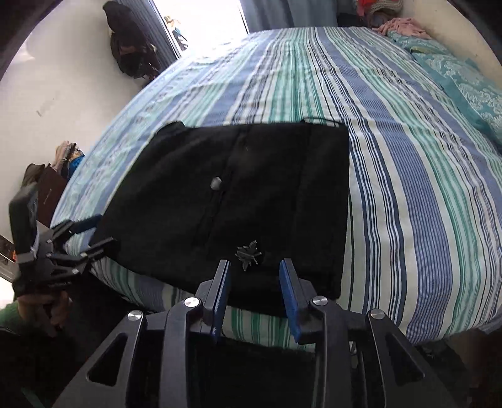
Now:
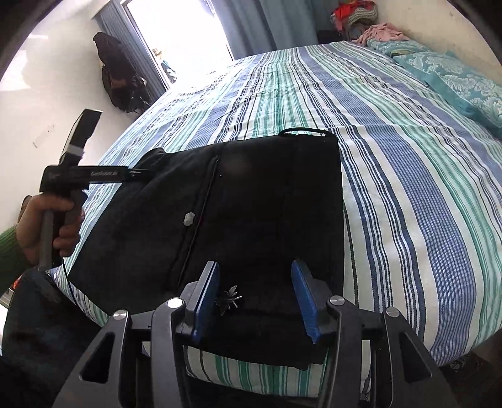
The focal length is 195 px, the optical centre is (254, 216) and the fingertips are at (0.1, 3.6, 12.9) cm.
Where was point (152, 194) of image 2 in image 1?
[173, 166]
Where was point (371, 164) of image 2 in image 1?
[376, 158]
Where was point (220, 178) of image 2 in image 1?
[244, 157]
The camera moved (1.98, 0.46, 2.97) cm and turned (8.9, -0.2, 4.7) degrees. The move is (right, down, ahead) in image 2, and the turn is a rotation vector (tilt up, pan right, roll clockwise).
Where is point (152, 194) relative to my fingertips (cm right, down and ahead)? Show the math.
Same point in image 1: (173, 166)
Lens distortion: too large to triangulate
Depth by eye ~ 18.1 cm
Right of the camera ~ -10.5 cm
Down from the camera ~ -2.3 cm
Offset = (right, down, depth) - fingertips = (-10.5, -2.3, 18.1) - (0.1, 3.6, 12.9) = (-10.6, -5.9, 5.2) cm
Is that point where the fingertips would close? no
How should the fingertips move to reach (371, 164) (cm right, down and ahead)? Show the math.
Same point in image 1: (376, 158)
Lens distortion: too large to triangulate
Depth by eye ~ 19.5 cm
Right of the camera ~ 14.0 cm
Down from the camera ~ -6.2 cm
Offset = (right, down, depth) - fingertips = (14.0, -6.2, 19.5) - (0.1, 3.6, 12.9) = (13.9, -9.8, 6.6) cm
Is that point where the fingertips would close? no
